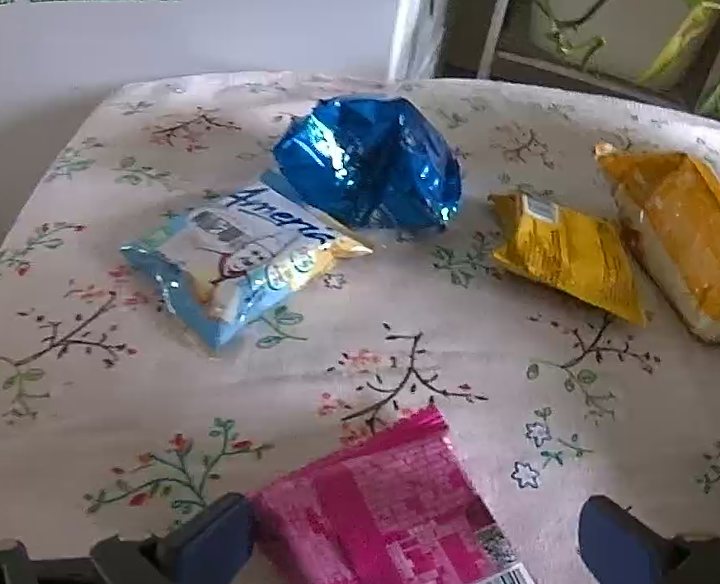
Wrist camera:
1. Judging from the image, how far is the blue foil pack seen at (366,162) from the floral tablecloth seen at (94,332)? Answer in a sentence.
It comes to 4.9 inches.
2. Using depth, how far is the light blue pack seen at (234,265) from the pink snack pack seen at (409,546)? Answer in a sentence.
I get 4.5 inches.
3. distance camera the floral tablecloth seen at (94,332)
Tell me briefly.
8.2 inches from the camera.
